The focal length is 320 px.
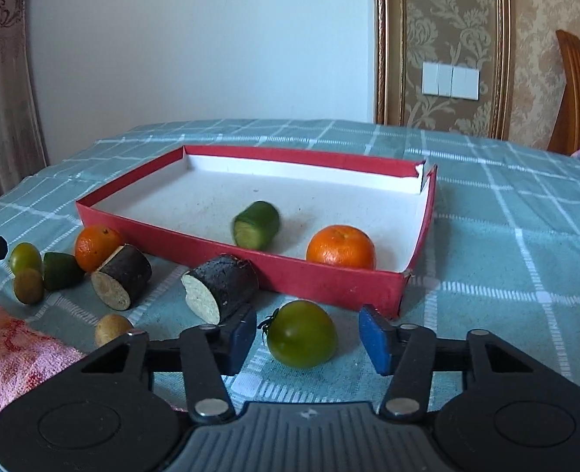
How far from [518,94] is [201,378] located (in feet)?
3.633

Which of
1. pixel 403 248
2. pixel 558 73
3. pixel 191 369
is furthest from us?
pixel 558 73

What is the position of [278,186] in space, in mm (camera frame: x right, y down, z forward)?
(-13, -53, 349)

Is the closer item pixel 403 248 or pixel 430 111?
pixel 403 248

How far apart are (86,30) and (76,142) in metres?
0.412

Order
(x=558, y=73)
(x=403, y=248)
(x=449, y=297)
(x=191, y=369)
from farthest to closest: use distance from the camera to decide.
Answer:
1. (x=558, y=73)
2. (x=403, y=248)
3. (x=449, y=297)
4. (x=191, y=369)

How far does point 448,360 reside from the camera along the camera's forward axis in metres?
0.080

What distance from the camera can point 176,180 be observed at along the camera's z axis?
15.47 inches

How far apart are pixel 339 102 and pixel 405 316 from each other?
819 mm

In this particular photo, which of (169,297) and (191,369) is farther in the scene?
(169,297)

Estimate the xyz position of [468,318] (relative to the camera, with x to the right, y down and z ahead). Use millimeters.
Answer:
(110, 51, 175)

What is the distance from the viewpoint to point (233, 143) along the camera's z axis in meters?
0.539

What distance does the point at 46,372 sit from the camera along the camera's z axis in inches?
5.07

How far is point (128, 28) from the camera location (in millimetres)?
778

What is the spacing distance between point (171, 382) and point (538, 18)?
47.86 inches

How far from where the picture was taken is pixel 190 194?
1.150ft

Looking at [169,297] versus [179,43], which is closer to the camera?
[169,297]

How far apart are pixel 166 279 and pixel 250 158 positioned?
0.207m

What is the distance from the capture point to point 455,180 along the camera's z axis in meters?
0.361

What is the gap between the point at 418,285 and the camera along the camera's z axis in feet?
0.677

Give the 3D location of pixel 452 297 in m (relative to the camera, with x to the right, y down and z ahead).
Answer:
(0.107, 0.041, 0.193)

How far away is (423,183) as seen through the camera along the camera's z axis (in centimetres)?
30.8

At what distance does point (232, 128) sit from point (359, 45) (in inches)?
18.13
